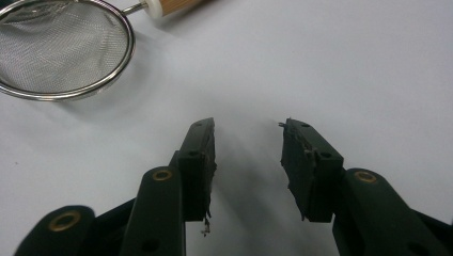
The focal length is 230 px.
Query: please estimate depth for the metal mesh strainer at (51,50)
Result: ~149 millimetres
